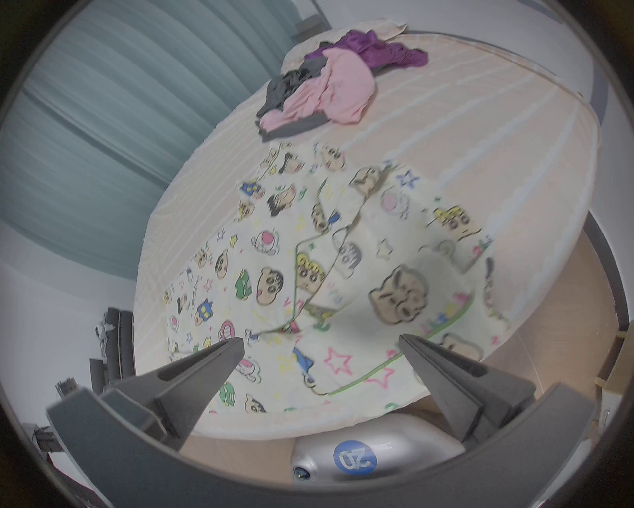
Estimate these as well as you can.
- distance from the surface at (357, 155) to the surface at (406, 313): 22.6 cm
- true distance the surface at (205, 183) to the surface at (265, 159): 32.0 cm
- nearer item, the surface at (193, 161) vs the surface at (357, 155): the surface at (357, 155)
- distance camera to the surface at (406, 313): 11.9 cm
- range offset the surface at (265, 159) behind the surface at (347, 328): 20.7 cm
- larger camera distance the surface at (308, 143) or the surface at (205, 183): the surface at (205, 183)
